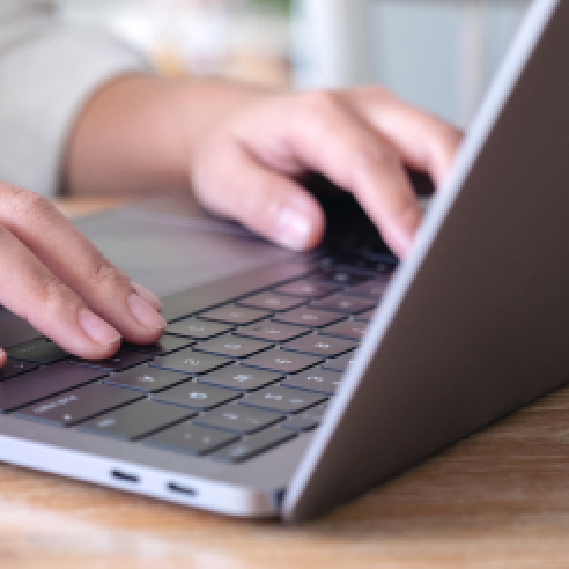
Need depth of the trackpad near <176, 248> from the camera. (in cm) 70.8
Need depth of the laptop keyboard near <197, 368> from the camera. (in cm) 52.1
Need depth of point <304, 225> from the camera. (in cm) 70.8
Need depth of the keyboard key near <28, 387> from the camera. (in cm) 50.4
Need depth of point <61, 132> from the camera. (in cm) 96.7
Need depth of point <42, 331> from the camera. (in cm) 53.4
